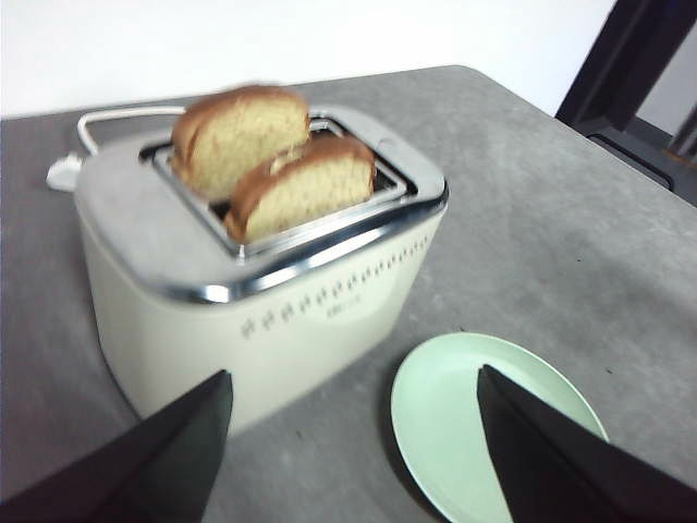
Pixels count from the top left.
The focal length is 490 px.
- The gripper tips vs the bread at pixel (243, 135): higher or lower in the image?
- lower
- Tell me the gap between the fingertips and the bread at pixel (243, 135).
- approx. 25.1 centimetres
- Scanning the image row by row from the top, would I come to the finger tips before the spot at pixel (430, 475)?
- yes
